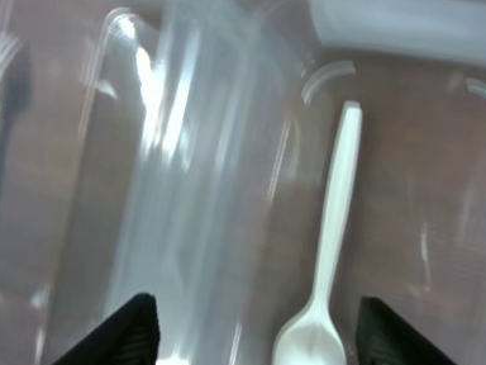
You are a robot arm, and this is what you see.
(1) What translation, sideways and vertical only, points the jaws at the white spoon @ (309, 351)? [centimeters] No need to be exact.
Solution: 3 centimeters to the right and 10 centimeters down, roughly.
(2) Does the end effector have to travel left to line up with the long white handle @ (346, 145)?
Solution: no
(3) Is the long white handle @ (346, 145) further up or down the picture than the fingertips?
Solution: In the picture, the long white handle @ (346, 145) appears further up.
